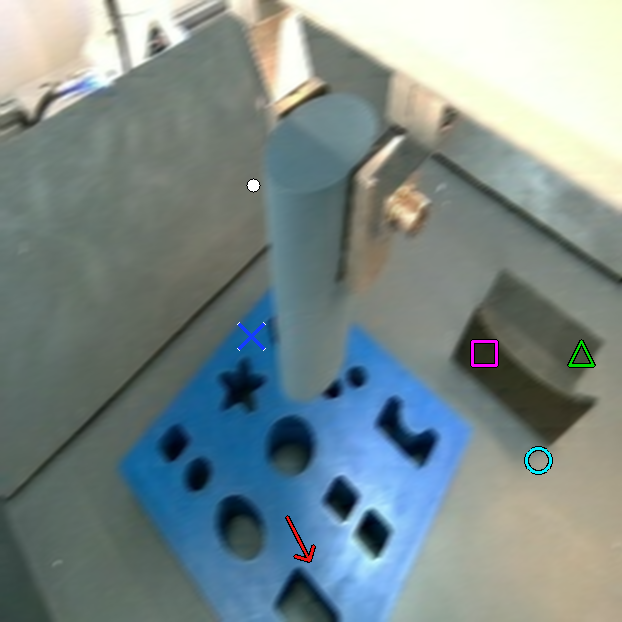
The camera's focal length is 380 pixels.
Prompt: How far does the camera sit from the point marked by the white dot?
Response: 0.498 m

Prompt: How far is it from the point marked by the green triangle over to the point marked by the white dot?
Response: 0.417 m

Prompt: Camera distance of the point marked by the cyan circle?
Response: 0.389 m

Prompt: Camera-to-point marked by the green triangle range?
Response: 0.425 m

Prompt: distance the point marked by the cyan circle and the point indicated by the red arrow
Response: 0.256 m

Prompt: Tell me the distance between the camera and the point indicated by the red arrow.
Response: 0.300 m

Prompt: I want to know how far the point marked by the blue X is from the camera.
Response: 0.394 m

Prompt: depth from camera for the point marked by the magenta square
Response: 0.401 m

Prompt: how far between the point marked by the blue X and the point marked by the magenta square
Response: 0.246 m

